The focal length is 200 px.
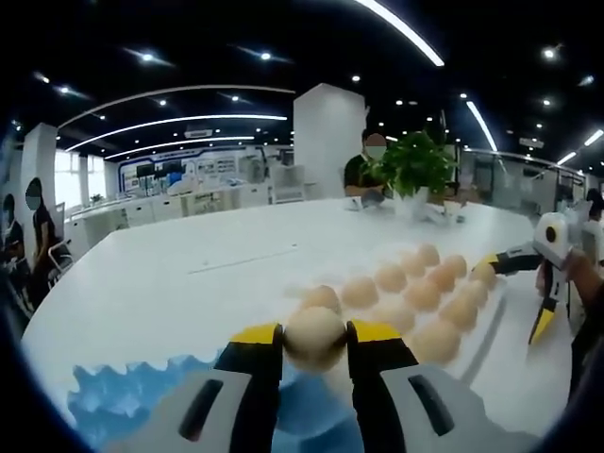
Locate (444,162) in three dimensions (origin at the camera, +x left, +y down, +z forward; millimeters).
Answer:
(-506, -253, 598)

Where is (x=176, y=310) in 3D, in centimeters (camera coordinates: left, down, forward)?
(18.5, 11.1, 21.6)

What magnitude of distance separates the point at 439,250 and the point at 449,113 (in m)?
4.794

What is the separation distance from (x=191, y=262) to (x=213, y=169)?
17.050ft

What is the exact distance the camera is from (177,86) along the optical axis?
7.571 feet

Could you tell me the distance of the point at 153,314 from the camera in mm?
196

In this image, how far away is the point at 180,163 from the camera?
4.305 metres

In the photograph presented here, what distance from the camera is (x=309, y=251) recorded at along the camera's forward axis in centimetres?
42.5

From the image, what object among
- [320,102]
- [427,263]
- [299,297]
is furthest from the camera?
[320,102]

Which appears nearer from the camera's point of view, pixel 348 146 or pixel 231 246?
pixel 231 246

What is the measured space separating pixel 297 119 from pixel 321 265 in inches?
155.75

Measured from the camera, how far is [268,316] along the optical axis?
8.86 inches

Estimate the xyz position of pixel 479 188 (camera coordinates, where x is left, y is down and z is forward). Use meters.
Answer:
(-4.817, -1.191, 4.075)

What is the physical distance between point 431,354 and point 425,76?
4.043m

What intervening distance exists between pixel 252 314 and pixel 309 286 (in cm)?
8.0

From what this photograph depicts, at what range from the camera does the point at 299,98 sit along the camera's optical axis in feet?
11.092

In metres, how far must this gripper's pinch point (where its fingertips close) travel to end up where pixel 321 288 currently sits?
0.065

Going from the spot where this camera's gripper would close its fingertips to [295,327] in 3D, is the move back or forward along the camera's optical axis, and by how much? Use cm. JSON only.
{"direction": "back", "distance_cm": 2.2}

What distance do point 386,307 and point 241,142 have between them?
5541mm

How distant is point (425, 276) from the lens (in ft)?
0.778

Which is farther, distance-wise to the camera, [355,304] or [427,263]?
[427,263]

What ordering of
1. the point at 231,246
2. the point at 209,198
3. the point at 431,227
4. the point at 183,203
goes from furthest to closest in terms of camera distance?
the point at 209,198 → the point at 183,203 → the point at 431,227 → the point at 231,246

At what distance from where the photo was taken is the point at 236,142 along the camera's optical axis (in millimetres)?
4739

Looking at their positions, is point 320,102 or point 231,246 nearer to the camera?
point 231,246

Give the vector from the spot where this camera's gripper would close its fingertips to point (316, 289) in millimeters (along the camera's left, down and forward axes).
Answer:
(-9, 7, 64)

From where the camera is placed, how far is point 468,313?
5.32 inches

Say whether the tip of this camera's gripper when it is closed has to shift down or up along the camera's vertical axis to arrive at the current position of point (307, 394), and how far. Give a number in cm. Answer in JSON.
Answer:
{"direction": "down", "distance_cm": 6.1}
